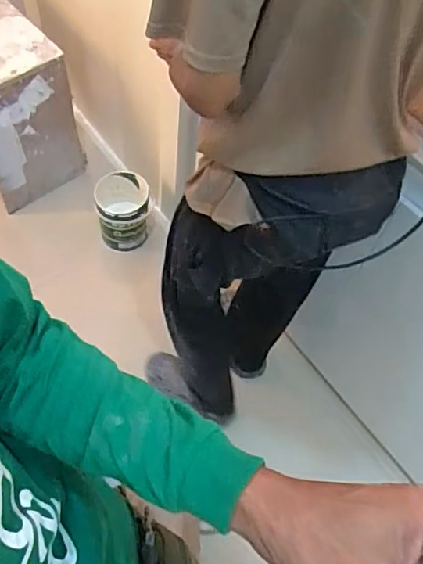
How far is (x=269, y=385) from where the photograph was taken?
5.197 ft

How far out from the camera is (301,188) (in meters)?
0.730

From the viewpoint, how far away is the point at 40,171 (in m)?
1.772

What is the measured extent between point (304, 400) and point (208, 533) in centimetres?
43.8

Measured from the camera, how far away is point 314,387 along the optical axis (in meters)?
1.553

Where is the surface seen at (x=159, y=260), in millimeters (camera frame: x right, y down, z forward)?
(-188, -75, 1834)

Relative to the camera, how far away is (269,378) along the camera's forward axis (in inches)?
62.19

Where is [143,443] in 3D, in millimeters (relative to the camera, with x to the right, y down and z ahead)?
(-48, 108, 363)

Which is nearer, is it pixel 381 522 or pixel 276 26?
pixel 381 522

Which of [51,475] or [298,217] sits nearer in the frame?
[51,475]

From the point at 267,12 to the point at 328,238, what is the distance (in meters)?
0.338

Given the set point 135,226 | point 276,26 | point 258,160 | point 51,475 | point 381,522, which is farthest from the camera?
point 135,226

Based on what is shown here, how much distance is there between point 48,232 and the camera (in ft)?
6.199

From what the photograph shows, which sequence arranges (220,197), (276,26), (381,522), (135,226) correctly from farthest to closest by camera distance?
1. (135,226)
2. (220,197)
3. (276,26)
4. (381,522)

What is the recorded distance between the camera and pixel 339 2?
1.820 feet

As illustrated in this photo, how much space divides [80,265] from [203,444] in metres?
1.635

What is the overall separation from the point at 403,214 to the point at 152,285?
1035 mm

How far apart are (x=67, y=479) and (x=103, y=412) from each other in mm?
99

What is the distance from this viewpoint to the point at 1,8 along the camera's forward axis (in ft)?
5.299

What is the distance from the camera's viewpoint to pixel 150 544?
51.3 cm

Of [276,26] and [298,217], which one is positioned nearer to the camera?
[276,26]

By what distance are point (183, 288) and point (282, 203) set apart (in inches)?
15.92

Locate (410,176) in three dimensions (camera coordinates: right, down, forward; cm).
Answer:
(32.3, -18.0, 95.9)
